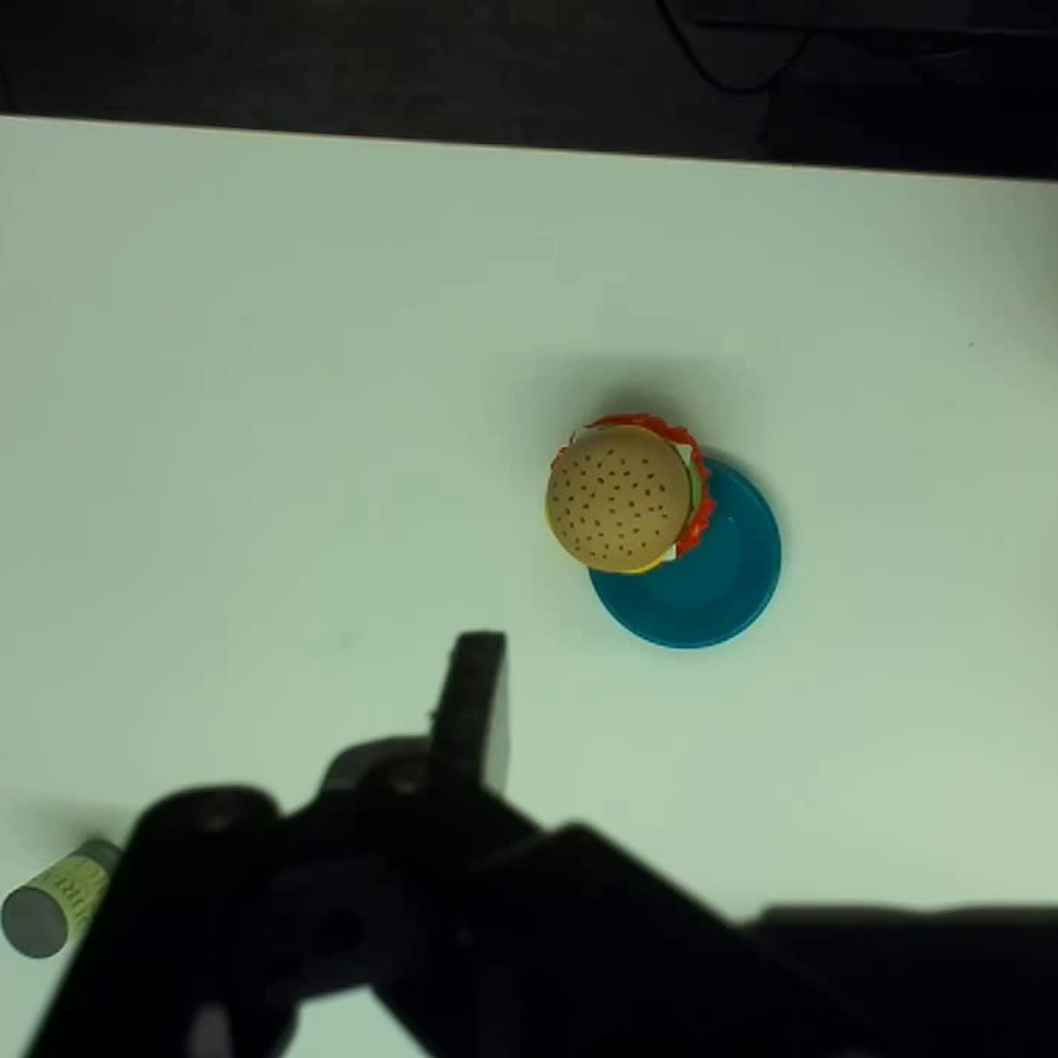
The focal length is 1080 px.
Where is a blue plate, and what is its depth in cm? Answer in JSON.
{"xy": [688, 604], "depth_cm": 55.2}
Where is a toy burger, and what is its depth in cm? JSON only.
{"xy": [629, 479], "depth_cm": 48.0}
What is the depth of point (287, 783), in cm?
63.1
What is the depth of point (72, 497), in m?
0.632
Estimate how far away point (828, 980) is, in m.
0.081
